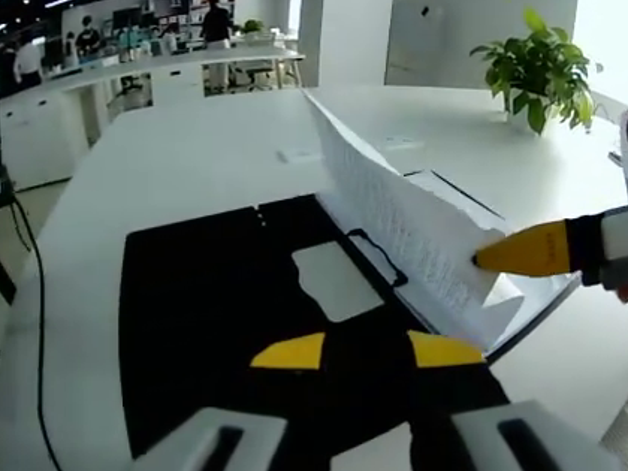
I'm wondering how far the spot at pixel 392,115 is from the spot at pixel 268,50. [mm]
Just about 2291 mm.
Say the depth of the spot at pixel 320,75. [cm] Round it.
The camera is 265 cm from the spot at pixel 320,75.
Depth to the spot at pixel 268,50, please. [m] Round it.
About 2.51 m from the camera.
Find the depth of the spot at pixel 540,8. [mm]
Around 1539 mm.
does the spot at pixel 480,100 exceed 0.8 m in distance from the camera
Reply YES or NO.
YES
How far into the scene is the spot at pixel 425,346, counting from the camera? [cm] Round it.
The camera is 10 cm from the spot at pixel 425,346.
